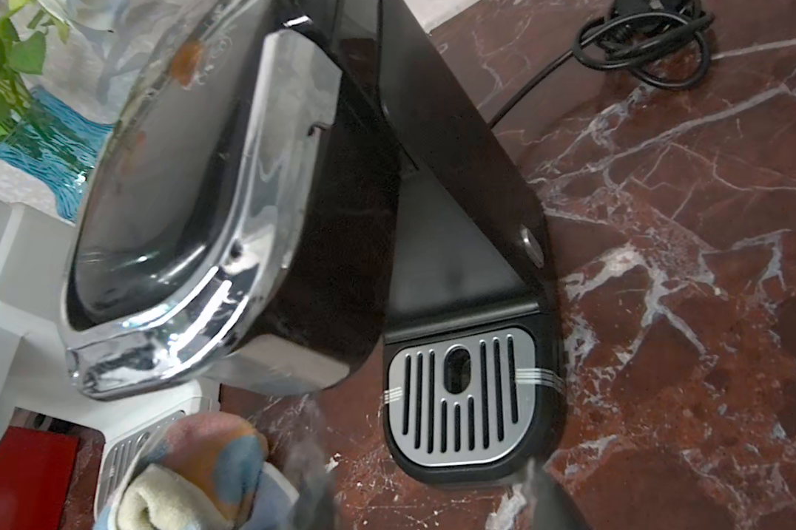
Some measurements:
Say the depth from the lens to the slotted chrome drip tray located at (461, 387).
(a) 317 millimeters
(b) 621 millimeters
a
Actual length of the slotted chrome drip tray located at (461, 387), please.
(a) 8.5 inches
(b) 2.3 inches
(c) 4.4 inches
c
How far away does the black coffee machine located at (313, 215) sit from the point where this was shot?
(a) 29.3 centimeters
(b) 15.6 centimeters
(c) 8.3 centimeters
b
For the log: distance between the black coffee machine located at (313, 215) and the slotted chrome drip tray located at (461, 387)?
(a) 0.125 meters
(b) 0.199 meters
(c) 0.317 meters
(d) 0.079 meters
b
